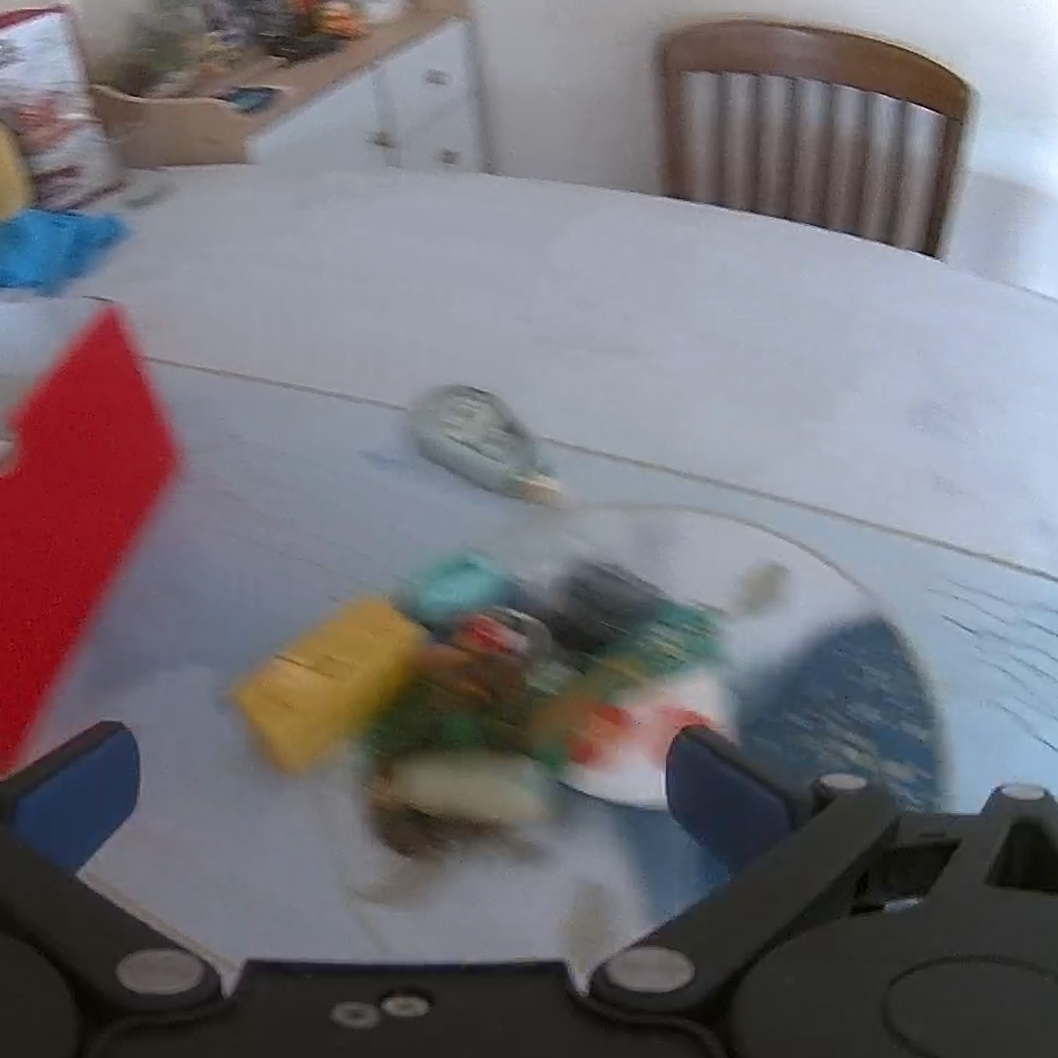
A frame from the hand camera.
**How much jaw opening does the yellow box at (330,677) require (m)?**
0.042 metres

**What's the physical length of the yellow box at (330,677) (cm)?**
7.4 centimetres

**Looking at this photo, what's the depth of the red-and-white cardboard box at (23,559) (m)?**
0.326 metres

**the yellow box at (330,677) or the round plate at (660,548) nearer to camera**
the yellow box

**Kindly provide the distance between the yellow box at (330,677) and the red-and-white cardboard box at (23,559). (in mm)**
144 millimetres

